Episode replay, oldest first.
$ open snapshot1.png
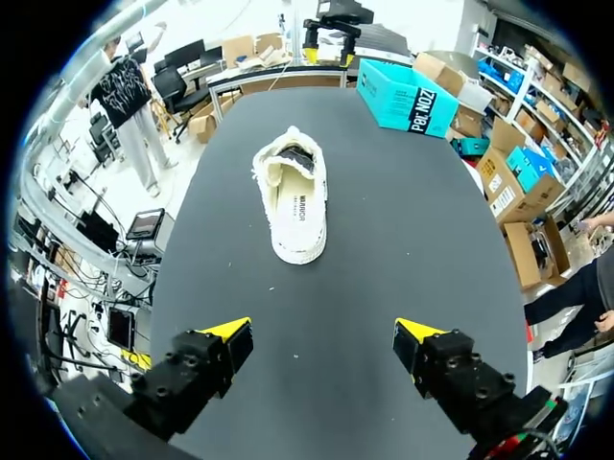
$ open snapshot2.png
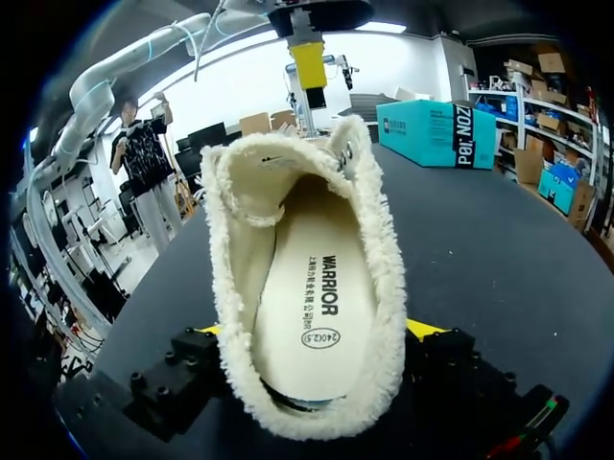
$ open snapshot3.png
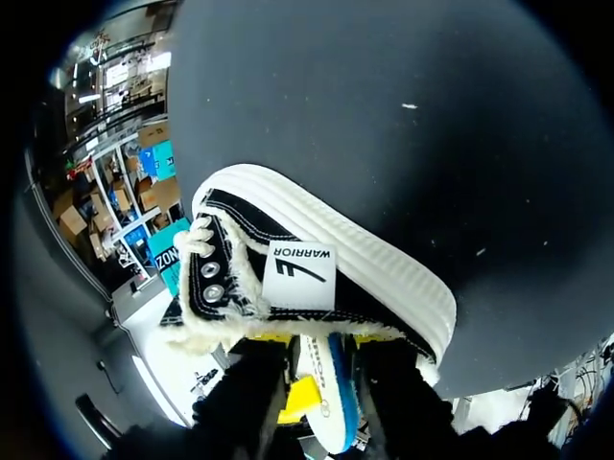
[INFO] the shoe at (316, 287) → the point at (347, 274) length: 1.7 cm
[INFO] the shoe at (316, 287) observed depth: 9.1 cm
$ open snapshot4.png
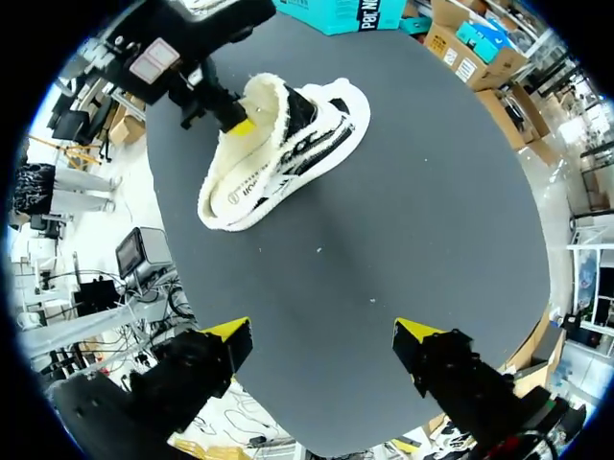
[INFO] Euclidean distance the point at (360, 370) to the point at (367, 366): 1.2 cm
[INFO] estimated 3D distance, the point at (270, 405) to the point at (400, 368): 21.9 cm
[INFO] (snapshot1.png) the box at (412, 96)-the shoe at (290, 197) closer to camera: the shoe
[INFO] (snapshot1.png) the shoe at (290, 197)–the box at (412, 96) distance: 41.2 cm
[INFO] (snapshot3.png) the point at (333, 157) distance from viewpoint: 10.8 cm
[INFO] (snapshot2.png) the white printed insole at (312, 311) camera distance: 9.2 cm
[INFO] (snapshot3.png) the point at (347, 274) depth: 9.7 cm
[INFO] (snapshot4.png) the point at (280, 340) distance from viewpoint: 25.0 cm
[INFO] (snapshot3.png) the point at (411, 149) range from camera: 7.8 cm
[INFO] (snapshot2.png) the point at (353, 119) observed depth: 8.6 cm
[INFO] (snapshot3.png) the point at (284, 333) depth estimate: 8.1 cm
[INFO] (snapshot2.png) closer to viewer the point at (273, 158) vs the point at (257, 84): the point at (273, 158)
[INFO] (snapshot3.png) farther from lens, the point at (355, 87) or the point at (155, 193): the point at (155, 193)
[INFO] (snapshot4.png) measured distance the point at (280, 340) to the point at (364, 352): 11.6 cm
